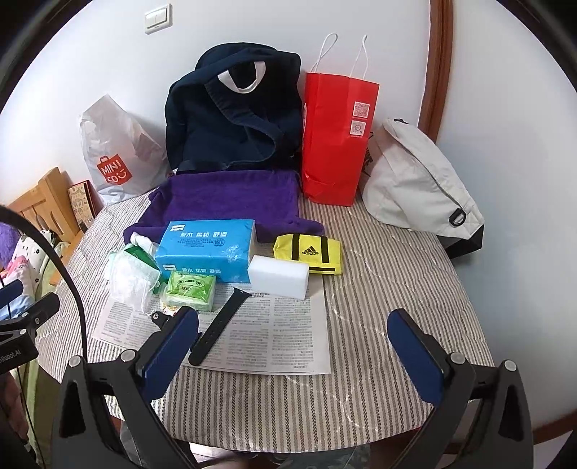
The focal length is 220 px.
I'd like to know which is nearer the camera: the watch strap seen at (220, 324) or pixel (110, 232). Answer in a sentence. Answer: The watch strap seen at (220, 324) is closer.
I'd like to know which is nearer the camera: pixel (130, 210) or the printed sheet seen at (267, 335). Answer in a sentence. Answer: The printed sheet seen at (267, 335) is closer.
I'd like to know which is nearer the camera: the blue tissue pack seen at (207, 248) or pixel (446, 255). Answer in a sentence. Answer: The blue tissue pack seen at (207, 248) is closer.
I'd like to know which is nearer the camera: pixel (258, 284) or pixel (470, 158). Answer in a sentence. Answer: Pixel (258, 284) is closer.
